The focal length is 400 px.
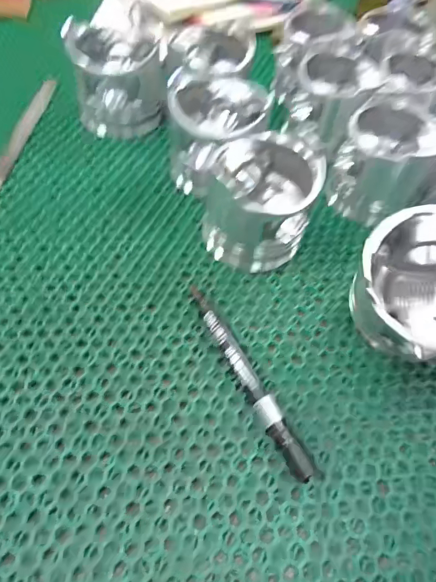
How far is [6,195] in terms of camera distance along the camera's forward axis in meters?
0.386

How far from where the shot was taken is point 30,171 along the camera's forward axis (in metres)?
0.405

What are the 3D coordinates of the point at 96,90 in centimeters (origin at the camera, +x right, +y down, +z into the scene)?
(-11.9, -19.7, 39.9)

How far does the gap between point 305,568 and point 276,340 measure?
5.97 inches

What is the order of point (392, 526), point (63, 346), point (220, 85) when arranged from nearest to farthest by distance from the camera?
point (392, 526)
point (63, 346)
point (220, 85)

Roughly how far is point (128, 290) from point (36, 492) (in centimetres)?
15.8

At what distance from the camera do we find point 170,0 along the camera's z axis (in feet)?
1.826

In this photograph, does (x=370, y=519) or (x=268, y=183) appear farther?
(x=268, y=183)

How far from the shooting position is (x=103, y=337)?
1.037ft

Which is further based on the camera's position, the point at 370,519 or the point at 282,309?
the point at 282,309

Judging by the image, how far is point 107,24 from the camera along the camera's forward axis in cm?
55.2

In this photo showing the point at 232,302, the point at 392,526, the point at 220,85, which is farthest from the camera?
the point at 220,85

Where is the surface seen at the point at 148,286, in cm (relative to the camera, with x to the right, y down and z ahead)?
(-6.0, -0.4, 34.6)

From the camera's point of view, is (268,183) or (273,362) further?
(268,183)

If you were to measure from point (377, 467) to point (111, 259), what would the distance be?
26.5cm

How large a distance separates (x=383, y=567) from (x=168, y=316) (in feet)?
0.728

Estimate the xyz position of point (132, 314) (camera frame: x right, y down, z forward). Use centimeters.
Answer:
(-6.9, 1.9, 32.9)

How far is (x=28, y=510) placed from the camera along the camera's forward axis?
0.826 ft

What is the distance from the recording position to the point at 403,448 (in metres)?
0.289

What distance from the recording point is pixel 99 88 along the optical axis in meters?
0.399

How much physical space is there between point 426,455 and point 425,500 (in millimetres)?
29

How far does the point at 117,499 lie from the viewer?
10.18 inches

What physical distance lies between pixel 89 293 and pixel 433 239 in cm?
25.9
